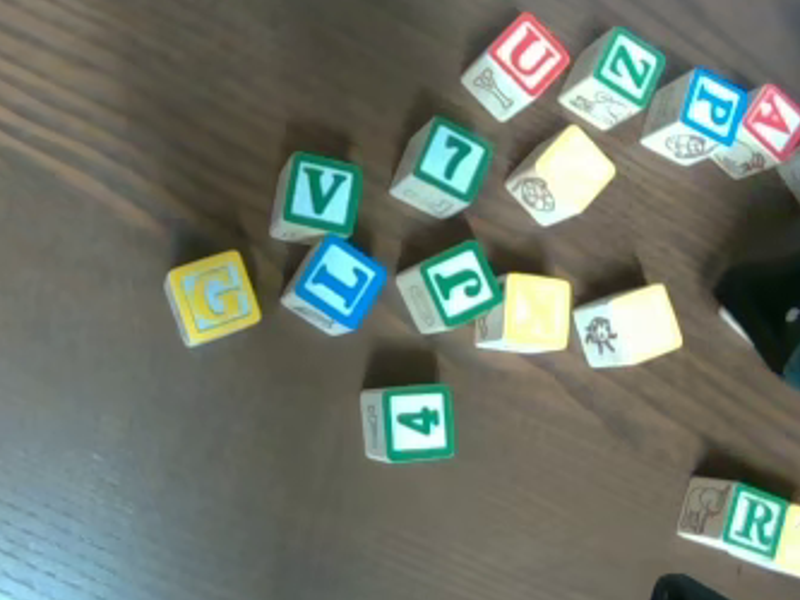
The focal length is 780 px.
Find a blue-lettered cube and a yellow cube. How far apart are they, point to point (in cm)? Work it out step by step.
Blue-lettered cube: at (337, 284), depth ≈ 31.8 cm
Yellow cube: at (207, 286), depth ≈ 30.7 cm
Difference across the image ≈ 5.2 cm
Depth difference = 31.8 - 30.7 = 1.1 cm
Distance = √(difference across the image² + depth difference²) = √(5.2² + 1.1²) = 5.3 cm
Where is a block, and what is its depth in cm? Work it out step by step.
Position in the image: (522, 58)
Edge pixels: (492, 46), (542, 95)
Size in pixels = √((542 - 492)² + (95 - 46)²) = 70 px
Actual size ≈ 3.1 cm
Depth = focal length · actual size / size in pixels = 780 · 3.1 / 70 = 34.5 cm
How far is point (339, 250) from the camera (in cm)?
32.0
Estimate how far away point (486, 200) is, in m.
0.368
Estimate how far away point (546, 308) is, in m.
0.337
